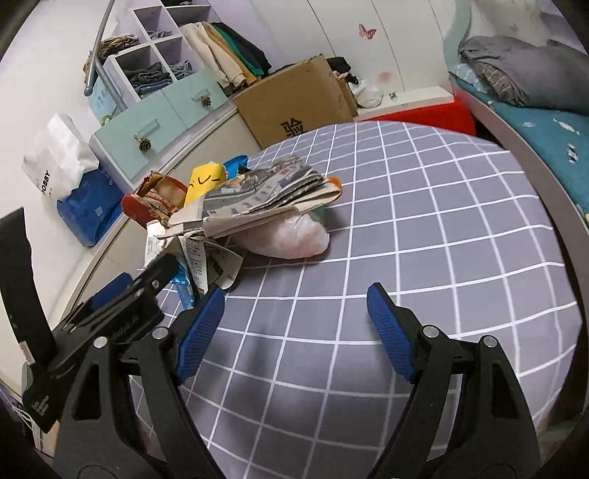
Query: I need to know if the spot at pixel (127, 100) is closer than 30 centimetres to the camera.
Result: no
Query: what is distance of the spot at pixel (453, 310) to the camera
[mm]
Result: Roughly 105 millimetres from the viewpoint.
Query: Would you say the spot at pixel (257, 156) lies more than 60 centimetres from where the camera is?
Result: no
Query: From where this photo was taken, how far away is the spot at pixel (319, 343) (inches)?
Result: About 5.3 inches.
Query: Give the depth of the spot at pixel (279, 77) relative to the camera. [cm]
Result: That's 83.0 centimetres.
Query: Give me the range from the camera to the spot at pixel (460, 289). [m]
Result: Somewhere near 0.111 metres.
